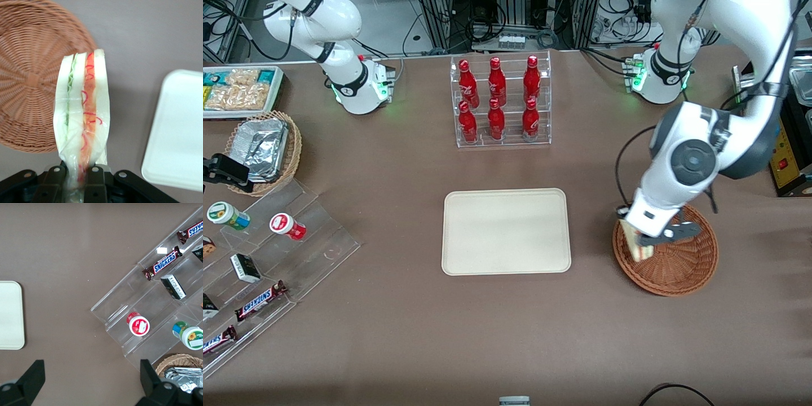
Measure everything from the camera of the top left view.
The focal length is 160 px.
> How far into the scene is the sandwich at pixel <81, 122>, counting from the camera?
13.6 centimeters.
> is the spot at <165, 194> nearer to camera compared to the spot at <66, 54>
Yep.
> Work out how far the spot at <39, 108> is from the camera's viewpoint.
35.6 centimeters.
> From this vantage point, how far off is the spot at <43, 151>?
33.1 centimeters.
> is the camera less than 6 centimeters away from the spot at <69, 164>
Nope.
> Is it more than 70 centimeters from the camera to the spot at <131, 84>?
Nope.
